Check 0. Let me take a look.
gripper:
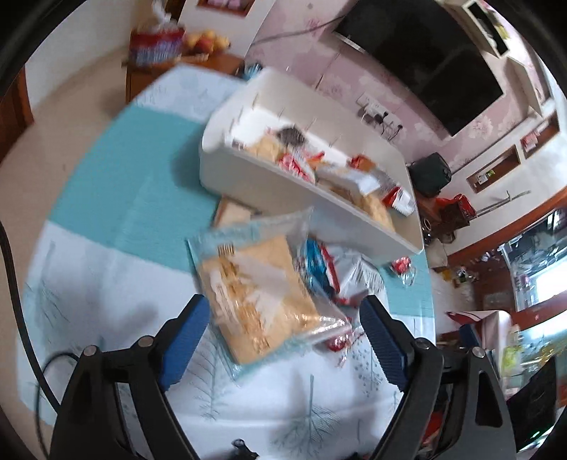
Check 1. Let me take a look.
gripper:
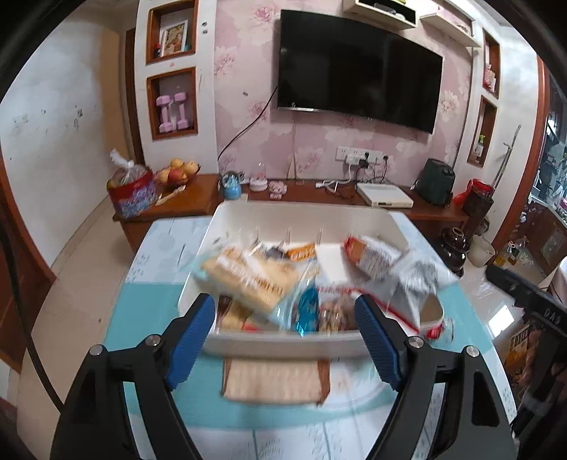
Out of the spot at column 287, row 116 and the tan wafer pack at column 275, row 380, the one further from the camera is the spot at column 287, row 116.
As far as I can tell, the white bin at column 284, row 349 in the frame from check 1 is 0.206 m from the camera.
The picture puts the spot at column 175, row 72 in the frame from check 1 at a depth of 0.766 m.
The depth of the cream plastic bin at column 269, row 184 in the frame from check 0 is 0.210 m.
